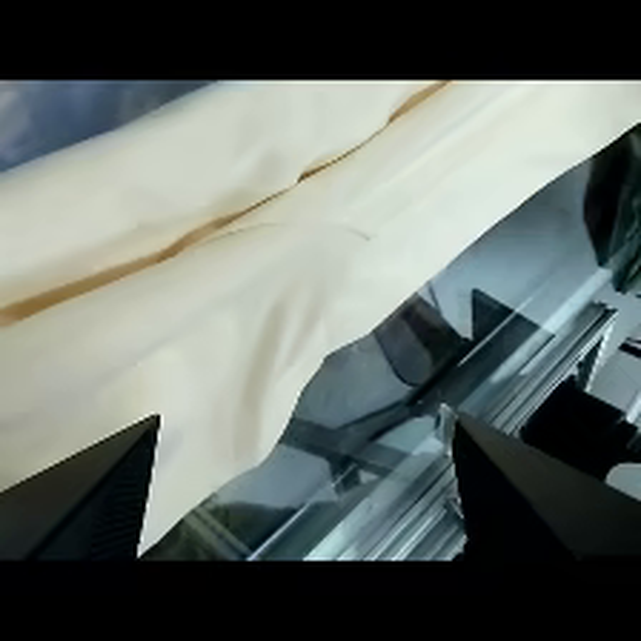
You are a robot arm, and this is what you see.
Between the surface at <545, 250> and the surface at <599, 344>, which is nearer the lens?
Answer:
the surface at <545, 250>
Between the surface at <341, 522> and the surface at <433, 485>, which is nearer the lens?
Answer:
the surface at <341, 522>
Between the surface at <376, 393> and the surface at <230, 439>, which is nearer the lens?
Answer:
the surface at <230, 439>
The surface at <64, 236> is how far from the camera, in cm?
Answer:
18.5 cm
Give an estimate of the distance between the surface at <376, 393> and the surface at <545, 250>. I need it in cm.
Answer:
25.0 cm
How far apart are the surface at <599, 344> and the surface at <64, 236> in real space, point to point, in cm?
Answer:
79.5 cm
